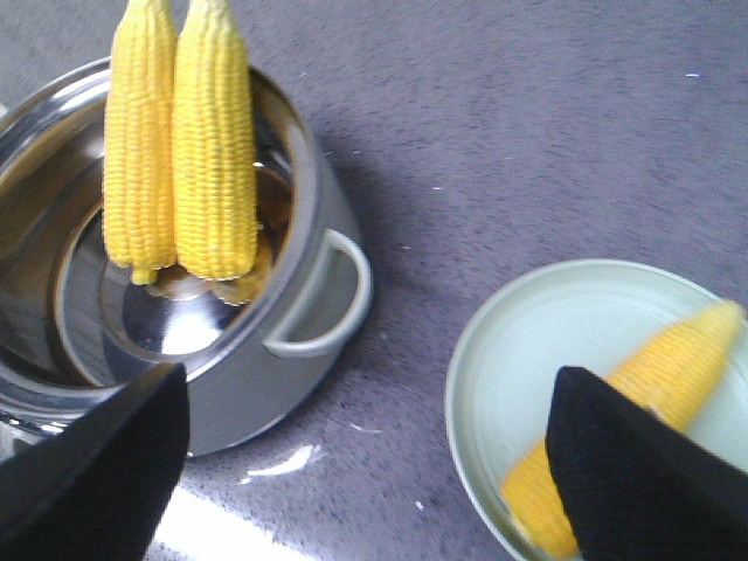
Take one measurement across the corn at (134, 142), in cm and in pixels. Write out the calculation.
Actual size ≈ 3.9 cm
Endpoints: (105, 142), (170, 142)
Size in the image = 170 - 105 = 65 px
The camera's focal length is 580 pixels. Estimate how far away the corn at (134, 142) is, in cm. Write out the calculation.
Distance from the camera = focal length * actual size / size in the image = 580 * 3.9 / 65 = 34.8 cm
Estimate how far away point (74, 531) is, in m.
0.077
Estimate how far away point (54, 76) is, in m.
0.586
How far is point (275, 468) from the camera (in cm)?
38.5
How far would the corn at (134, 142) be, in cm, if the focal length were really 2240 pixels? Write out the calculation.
Distance from the camera = focal length * actual size / size in the image = 2240 * 3.9 / 65 = 134.4 cm
